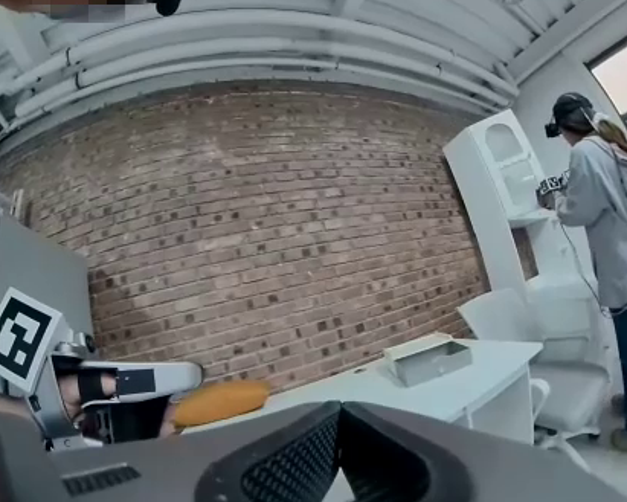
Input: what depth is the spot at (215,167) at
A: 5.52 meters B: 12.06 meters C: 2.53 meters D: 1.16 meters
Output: D
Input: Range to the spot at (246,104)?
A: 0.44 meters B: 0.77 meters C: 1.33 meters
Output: C
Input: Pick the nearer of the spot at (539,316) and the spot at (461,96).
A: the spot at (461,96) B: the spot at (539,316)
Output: B
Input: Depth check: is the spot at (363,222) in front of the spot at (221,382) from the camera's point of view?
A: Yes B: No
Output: B
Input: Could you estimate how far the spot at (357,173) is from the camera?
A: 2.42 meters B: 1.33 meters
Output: B
